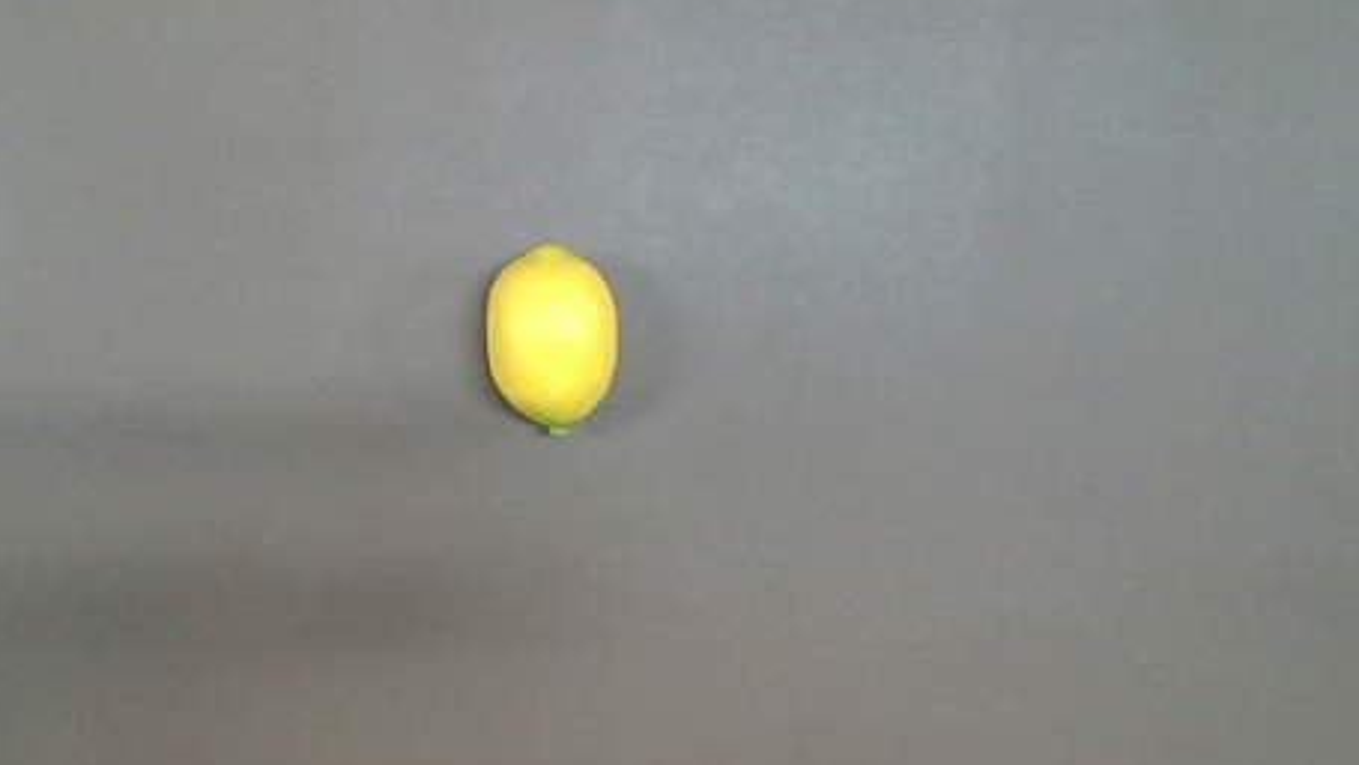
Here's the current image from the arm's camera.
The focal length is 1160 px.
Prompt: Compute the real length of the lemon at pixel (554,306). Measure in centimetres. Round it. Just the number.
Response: 9

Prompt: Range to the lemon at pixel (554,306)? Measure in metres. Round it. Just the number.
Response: 0.54

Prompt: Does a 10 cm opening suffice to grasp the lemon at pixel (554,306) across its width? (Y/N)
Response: Y

